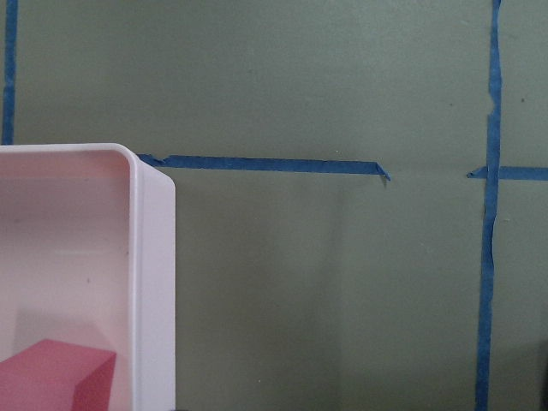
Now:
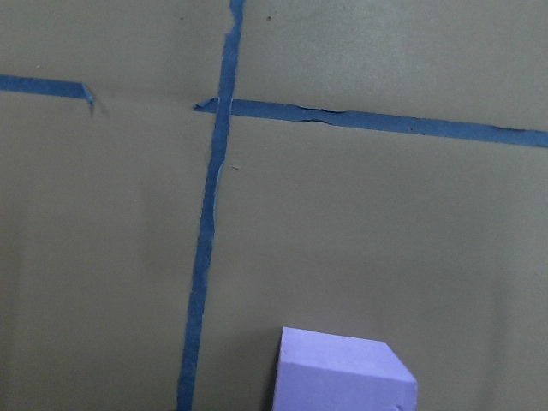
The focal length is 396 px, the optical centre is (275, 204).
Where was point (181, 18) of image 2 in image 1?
[451, 104]
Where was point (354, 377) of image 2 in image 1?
out of view
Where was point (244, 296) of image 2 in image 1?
[522, 318]
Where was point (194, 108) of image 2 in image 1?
[468, 175]
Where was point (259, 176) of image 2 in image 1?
[525, 226]
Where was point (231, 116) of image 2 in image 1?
[499, 180]
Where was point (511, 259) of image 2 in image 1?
out of view
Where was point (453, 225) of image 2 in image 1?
out of view
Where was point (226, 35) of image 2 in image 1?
[488, 116]
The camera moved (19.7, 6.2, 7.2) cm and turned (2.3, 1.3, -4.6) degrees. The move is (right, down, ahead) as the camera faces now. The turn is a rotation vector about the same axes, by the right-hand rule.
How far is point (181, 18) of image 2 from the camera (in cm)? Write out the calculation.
Same point in image 1: (451, 104)
Lens distortion: small
Corrected for the turn = (451, 104) rotated by (-2.3, -1.3, 4.6) degrees = (446, 135)
Disparity in x = 446 - 181 = 265 px
Pixels from centre = 446 - 275 = 171 px
Depth = (focal length * move right - pixels from centre * move ahead) / disparity = (396 * 19.7 - 171 * 7.2) / 265 = (7801.2 - 1231.2) / 265 = 6570 / 265 = 24.8 cm
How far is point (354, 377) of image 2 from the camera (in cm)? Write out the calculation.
Same point in image 1: out of view, so can't triangulate
Estimated depth: about 17.3 cm
